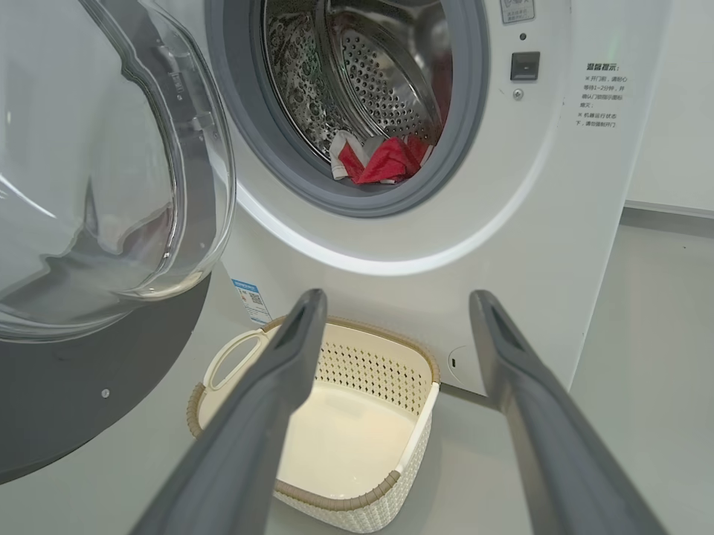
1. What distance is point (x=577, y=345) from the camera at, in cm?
40.8 centimeters
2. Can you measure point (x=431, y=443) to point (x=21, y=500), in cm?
62.1 centimeters
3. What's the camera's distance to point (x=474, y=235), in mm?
404 millimeters
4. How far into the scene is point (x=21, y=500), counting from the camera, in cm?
53.6 centimeters
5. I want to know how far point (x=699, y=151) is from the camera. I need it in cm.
71.7 centimeters
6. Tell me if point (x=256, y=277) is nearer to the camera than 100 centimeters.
yep
